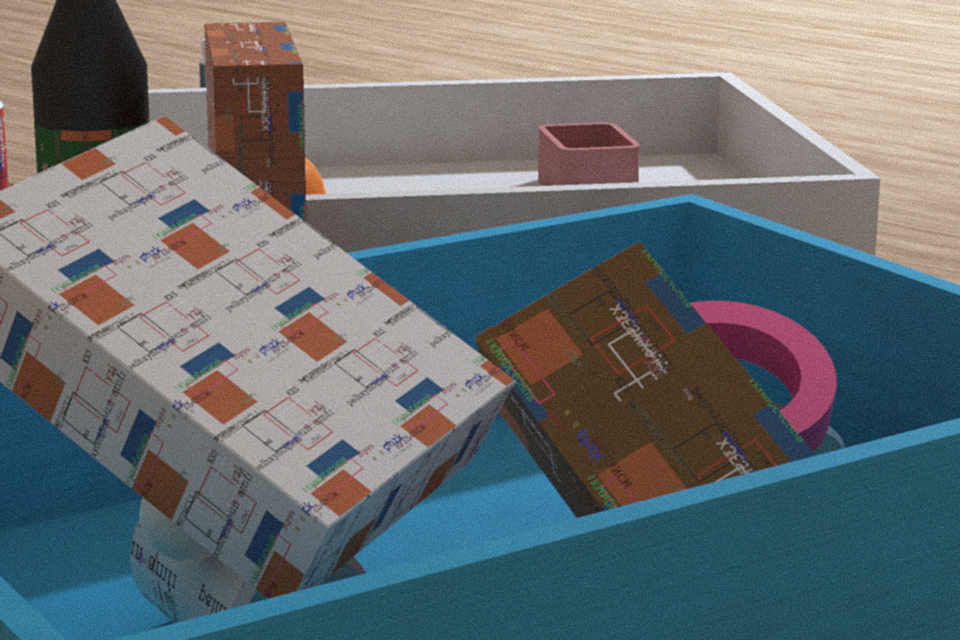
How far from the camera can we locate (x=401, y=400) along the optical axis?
960 millimetres

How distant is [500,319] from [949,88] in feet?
3.686

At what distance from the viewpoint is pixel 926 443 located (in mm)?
960

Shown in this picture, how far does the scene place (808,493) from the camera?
92.7 cm

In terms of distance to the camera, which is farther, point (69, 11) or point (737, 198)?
point (737, 198)

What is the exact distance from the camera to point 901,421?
1226mm

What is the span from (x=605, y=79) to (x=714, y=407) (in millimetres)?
982

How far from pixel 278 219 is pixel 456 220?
537 mm

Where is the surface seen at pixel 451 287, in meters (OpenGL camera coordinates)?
(-0.017, 0.019, -1.273)

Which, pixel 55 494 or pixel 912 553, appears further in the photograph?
pixel 55 494

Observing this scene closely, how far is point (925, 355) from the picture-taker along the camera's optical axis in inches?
47.28

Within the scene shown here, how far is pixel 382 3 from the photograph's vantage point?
9.098ft

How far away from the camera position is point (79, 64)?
4.563ft

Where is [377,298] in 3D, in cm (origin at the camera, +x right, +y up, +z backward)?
(-4.8, 1.0, -101.0)

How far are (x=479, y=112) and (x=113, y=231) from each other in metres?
0.990

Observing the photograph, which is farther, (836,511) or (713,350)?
(713,350)

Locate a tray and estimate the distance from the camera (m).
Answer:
(586, 160), 1.794 m

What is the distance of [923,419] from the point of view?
121.1cm
